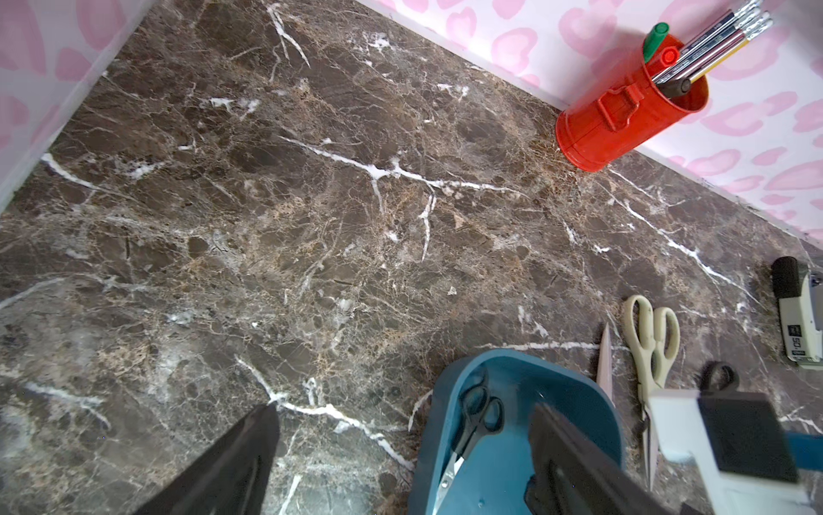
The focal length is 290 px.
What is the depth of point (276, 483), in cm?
22.5
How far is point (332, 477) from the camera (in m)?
0.236
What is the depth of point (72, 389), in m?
0.205
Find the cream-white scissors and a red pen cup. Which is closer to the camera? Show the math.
Cream-white scissors: at (653, 349), depth ~ 34.1 cm
Red pen cup: at (624, 110), depth ~ 30.9 cm
Depths: 30.9 < 34.1
Closer to the camera: red pen cup
